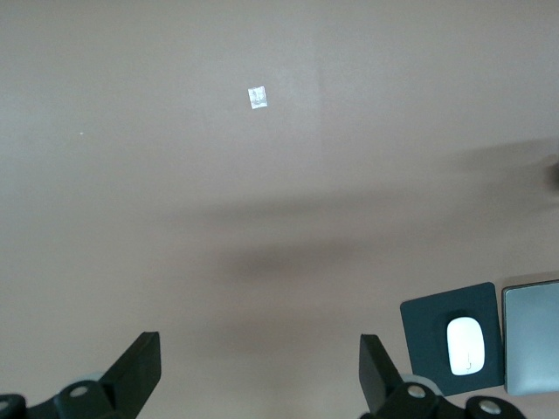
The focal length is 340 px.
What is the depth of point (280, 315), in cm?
58.7
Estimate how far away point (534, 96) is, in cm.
50.2
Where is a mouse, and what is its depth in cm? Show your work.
Location: (465, 346)
Endpoints: (448, 347), (484, 344)
Apparent span = sqrt((484 - 448)^2 + (347 - 344)^2) = 36 px
True span: about 6.0 cm
Depth = focal length * true span / apparent span = 340 * 6.0 / 36 = 56.7 cm
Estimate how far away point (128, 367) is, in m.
0.12
